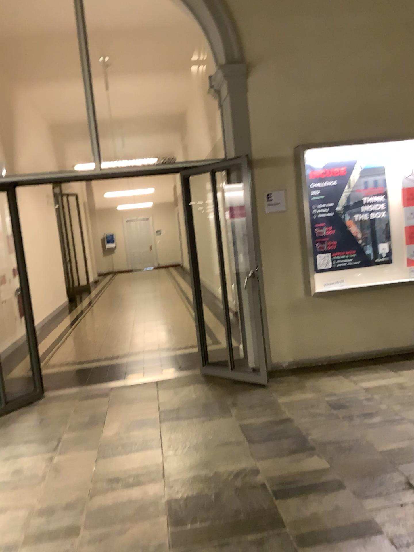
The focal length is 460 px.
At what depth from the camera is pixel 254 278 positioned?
445 centimetres

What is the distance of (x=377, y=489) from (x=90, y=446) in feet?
6.50

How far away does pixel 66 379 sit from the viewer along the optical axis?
191 inches

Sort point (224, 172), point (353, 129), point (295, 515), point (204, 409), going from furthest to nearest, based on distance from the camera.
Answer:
point (353, 129)
point (224, 172)
point (204, 409)
point (295, 515)

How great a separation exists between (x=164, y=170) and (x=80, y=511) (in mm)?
3073

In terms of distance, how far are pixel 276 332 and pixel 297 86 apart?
8.08 ft

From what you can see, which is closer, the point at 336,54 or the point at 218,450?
the point at 218,450

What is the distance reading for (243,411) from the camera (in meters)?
3.73

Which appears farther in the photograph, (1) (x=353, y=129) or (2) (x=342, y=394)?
(1) (x=353, y=129)

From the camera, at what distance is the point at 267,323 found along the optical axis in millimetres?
4672

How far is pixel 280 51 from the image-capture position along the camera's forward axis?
14.7ft

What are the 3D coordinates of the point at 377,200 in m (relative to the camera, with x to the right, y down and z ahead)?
(1.74, -0.71, 4.68)

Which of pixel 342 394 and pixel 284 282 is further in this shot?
pixel 284 282

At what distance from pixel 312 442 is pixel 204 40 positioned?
12.5ft

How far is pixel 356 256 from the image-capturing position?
471cm

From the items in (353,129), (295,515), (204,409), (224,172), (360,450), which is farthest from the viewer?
(353,129)

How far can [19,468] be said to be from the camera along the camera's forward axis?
3.15 metres

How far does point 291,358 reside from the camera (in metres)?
4.75

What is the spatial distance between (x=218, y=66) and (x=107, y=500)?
386 centimetres

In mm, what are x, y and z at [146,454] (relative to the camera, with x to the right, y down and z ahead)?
(-407, 1267, 3146)

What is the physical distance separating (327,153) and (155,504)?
350 cm

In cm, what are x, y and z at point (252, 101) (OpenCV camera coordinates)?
(45, -165, 451)

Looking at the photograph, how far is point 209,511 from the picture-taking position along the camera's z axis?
2.46 meters
